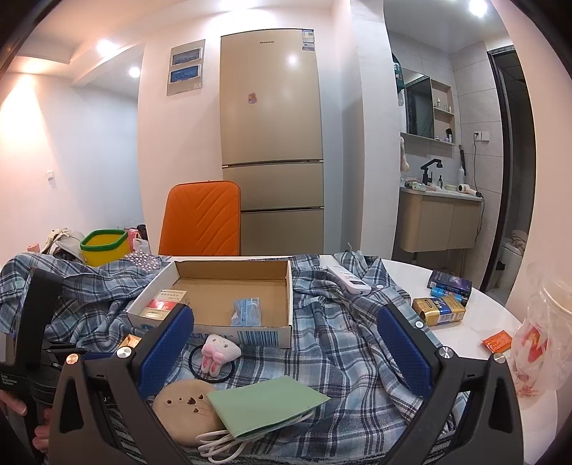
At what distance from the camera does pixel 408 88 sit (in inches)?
48.92

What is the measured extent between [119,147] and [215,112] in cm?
218.3

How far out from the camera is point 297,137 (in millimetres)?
1005

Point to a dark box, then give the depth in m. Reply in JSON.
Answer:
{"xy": [450, 282], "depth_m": 0.335}

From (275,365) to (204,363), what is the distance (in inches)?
3.24

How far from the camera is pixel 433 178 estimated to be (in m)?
1.487

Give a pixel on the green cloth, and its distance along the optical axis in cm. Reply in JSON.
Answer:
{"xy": [264, 404], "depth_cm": 15.2}

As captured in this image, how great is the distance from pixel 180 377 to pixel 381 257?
4.381 feet

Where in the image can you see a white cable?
(222, 439)

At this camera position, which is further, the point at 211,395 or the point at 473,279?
the point at 473,279

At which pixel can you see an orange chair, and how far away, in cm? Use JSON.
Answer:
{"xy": [201, 218], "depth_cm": 71.2}

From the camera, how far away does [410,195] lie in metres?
1.185

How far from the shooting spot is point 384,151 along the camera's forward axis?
1089 mm

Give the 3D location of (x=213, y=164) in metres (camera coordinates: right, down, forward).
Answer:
(-0.541, -0.578, 1.513)

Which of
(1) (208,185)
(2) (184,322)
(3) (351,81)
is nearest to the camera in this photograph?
(2) (184,322)

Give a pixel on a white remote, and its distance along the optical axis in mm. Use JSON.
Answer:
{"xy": [348, 277], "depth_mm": 364}

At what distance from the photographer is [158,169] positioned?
150.3 cm

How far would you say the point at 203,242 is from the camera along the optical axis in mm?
718

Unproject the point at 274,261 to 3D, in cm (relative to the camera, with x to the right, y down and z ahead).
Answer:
(-2.1, 3.8, 41.0)

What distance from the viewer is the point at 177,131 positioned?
140.8cm

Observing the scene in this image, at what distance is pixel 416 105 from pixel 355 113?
0.701 m

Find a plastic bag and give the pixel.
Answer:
(539, 340)

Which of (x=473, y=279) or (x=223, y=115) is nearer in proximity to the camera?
(x=223, y=115)
